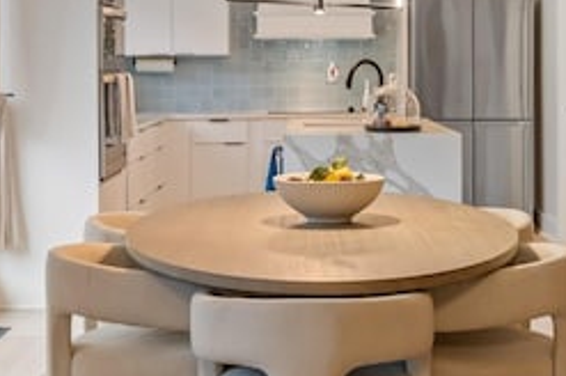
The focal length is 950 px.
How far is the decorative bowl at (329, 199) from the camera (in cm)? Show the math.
Endpoints: (275, 190), (382, 191)
Physical size ≈ 33.6 cm
Apparent size = √((382 − 275)² + (191 − 190)²) = 107 px
Depth = focal length × physical size ÷ apparent size = 950 × 33.6 ÷ 107 = 298.3 cm
